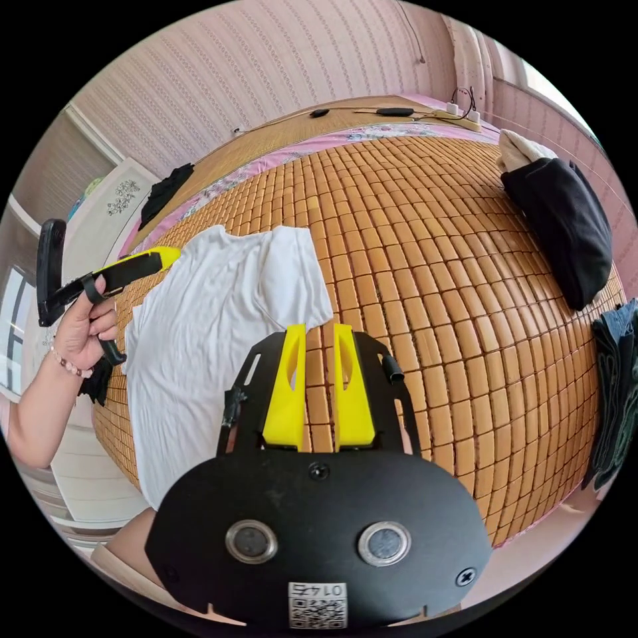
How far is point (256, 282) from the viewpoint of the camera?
292 millimetres

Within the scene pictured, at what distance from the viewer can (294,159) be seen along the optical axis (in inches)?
17.46

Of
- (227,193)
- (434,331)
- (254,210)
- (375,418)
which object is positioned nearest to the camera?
(375,418)

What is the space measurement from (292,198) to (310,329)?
31.3 centimetres

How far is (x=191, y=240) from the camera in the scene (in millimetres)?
390

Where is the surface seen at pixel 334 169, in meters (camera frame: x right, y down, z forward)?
(0.033, -0.385, 0.364)

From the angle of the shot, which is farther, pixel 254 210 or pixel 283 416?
pixel 254 210

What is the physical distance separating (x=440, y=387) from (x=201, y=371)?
1.183 feet

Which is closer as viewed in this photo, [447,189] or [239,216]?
[447,189]

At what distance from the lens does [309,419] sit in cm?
20.7

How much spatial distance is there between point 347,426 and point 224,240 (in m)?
0.43

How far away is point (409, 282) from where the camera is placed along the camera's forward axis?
227mm

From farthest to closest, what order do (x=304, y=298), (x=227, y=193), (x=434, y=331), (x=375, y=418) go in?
(x=227, y=193)
(x=304, y=298)
(x=434, y=331)
(x=375, y=418)

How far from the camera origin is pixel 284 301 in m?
0.26

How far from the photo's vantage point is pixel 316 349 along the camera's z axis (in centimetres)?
23.2

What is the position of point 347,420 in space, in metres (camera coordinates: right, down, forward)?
(0.010, 0.036, 0.063)

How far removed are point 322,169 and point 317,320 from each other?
1.361 ft

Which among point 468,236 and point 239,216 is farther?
point 239,216

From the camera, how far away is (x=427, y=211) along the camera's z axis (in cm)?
25.4

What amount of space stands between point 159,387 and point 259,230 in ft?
1.33

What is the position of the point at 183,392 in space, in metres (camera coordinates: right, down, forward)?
(-0.257, 0.127, 0.275)

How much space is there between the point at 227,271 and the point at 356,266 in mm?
245

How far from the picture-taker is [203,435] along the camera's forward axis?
0.24 m
